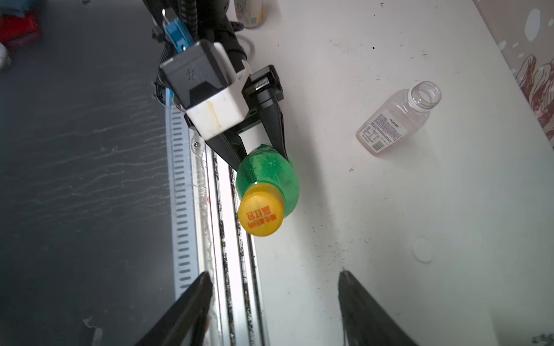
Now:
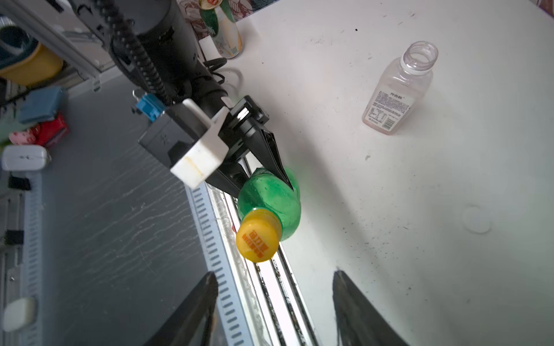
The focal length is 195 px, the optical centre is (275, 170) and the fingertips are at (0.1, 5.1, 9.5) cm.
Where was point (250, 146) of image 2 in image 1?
[263, 118]
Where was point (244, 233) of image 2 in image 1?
[249, 203]
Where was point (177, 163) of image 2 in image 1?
[196, 105]
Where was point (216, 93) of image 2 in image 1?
[237, 54]
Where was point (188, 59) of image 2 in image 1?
[218, 6]
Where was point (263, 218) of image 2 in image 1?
[271, 193]
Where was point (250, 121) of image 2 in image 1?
[269, 92]
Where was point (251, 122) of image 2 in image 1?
[270, 94]
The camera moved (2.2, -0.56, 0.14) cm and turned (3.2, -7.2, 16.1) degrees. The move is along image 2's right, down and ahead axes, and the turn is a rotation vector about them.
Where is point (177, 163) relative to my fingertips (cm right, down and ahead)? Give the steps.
Match in image 1: (196, 105)
Lens distortion: small
Corrected for the turn = (196, 105) rotated by (-3.2, 7.2, -16.1) degrees = (212, 139)
Disparity in x = 212 - 177 = 35 px
Pixels from centre = 212 - 275 = -63 px
Depth = (focal length × move right - pixels from centre × move ahead) / disparity = (195 × 2.2 - (-63) × 0.14) / 35 = (429 - (-8.82)) / 35 = 437.82 / 35 = 12.5 cm
Right of the camera = (x - centre x) × depth / focal length = (177 - 275) × 12.5 / 195 = -6.3 cm
Down from the camera = (y - centre y) × depth / focal length = (163 - 170) × 12.5 / 195 = -0.4 cm
From the fingertips = (right, down, depth) - fingertips = (-6.3, -0.4, 12.5) - (0.1, 5.1, 9.5) = (-6.4, -5.5, 3.0) cm
Is that point where the fingertips would close? no
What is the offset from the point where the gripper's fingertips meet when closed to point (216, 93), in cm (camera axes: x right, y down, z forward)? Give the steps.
Match in image 1: (237, 54)
Lens distortion: small, but non-square pixels can throw off triangulation
Depth ≈ 21.5 cm
Right of the camera ≈ -6.5 cm
Down from the camera ≈ -8.0 cm
From the fingertips = (right, down, depth) - fingertips = (-6.5, -8.0, 21.5) - (0.1, 5.1, 9.5) = (-6.6, -13.1, 12.0) cm
Is that point where the fingertips would close? no
